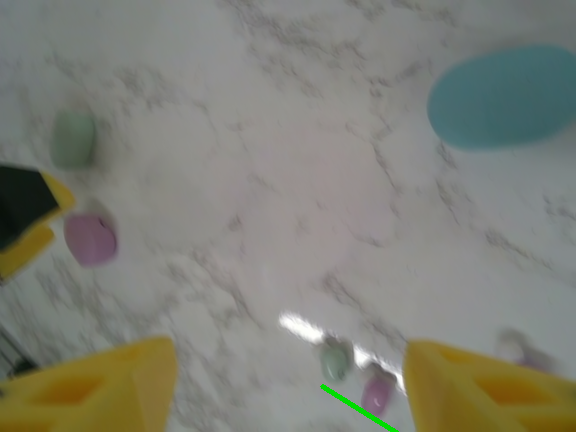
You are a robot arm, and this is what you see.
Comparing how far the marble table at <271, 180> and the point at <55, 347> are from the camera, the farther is the point at <55, 347>.
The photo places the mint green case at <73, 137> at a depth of 339 millimeters.
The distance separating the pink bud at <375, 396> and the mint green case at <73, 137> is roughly 345 millimeters.
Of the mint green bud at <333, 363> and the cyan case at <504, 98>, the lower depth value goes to the cyan case.
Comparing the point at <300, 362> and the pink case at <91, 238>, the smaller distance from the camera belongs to the point at <300, 362>.
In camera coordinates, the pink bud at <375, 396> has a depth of 200 millimeters.
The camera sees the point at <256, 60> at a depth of 247 millimeters.
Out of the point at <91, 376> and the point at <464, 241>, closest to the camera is the point at <91, 376>.
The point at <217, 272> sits 278 millimeters from the camera.
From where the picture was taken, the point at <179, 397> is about 310 millimeters away.
